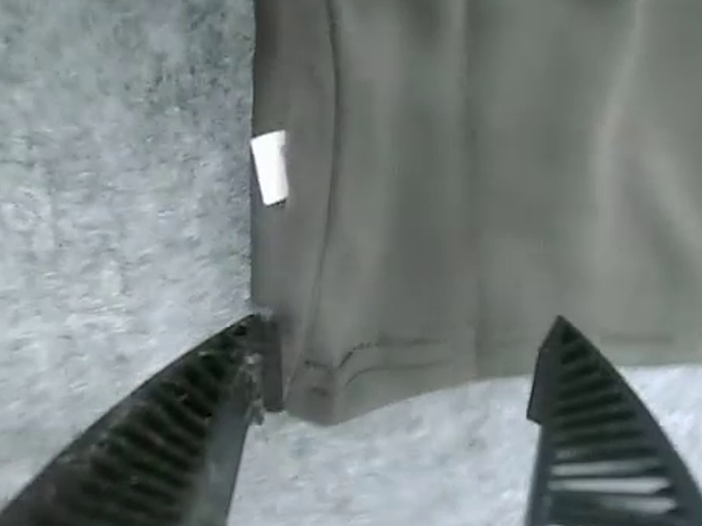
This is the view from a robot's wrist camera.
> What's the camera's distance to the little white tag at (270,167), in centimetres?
~16.3 cm
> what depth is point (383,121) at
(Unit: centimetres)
~16.0 cm
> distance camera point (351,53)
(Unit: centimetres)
~15.1 cm
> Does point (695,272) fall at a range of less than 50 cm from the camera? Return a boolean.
True
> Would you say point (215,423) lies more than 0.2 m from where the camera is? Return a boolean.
False
